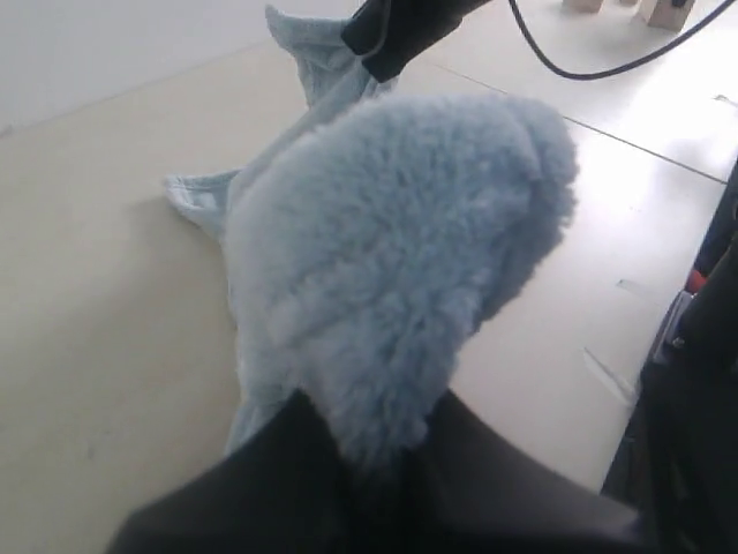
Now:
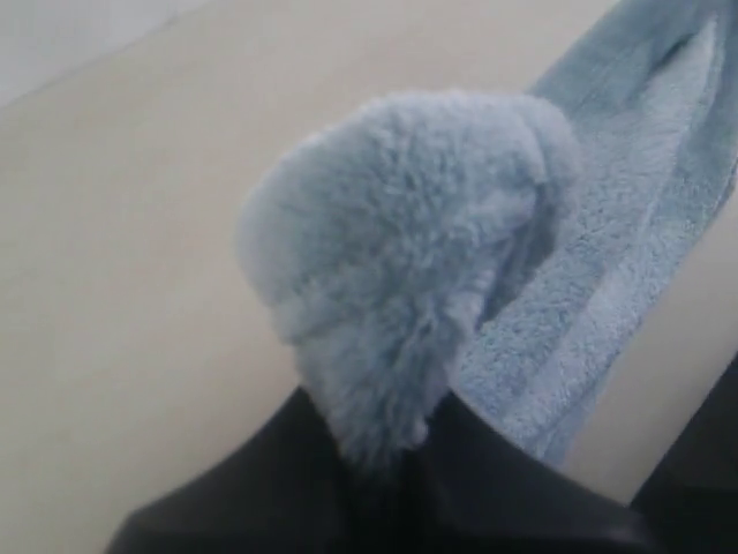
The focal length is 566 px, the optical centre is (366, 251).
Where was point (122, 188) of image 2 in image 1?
out of view
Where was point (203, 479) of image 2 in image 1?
on the gripper
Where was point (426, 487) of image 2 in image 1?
on the gripper
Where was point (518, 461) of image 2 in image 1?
on the gripper
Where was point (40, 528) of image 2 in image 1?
out of view
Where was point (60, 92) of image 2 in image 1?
out of view
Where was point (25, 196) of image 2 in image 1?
out of view
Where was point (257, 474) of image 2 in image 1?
on the gripper
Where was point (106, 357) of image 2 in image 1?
out of view
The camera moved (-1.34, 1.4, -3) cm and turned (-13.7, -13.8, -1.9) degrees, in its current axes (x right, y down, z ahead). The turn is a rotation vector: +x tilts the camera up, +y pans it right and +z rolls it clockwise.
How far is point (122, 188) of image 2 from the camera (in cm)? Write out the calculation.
Same point in image 1: out of view, so can't triangulate
Estimated depth: about 53.8 cm
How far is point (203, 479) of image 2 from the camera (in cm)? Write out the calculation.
Same point in image 1: it moves with the camera, so can't triangulate
Estimated depth: about 6.5 cm
